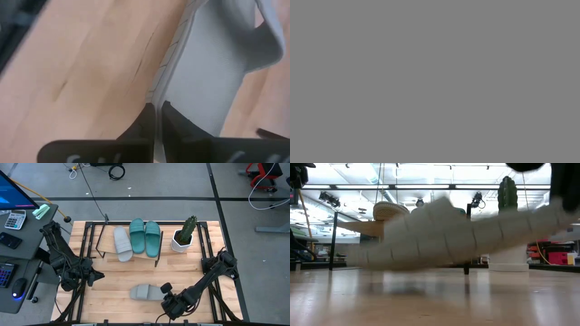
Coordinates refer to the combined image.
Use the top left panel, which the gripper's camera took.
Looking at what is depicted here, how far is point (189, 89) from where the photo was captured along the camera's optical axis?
15.0 cm

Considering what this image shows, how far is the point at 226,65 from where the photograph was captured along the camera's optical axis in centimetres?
17.4

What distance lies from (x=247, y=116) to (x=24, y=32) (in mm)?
331

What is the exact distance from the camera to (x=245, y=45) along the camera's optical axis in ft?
0.57

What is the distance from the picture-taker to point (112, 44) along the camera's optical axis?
175mm

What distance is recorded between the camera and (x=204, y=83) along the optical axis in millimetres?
160

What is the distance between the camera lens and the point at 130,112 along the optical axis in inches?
7.26

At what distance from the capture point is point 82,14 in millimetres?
164

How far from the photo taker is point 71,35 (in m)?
0.16

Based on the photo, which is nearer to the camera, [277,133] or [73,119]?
[73,119]

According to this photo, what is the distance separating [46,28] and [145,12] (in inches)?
4.51

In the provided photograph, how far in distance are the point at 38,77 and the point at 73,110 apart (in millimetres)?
50

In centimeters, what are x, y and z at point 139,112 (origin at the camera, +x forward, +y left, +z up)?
(18.8, 0.5, -3.8)

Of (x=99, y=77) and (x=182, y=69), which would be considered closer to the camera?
(x=182, y=69)

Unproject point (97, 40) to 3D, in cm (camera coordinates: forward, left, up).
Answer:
(17.0, 5.4, 4.9)

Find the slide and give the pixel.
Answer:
(213,77)

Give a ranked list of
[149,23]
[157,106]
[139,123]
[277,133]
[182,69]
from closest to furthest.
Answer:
[139,123] < [157,106] < [182,69] < [149,23] < [277,133]

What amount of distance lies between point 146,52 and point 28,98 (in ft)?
0.46
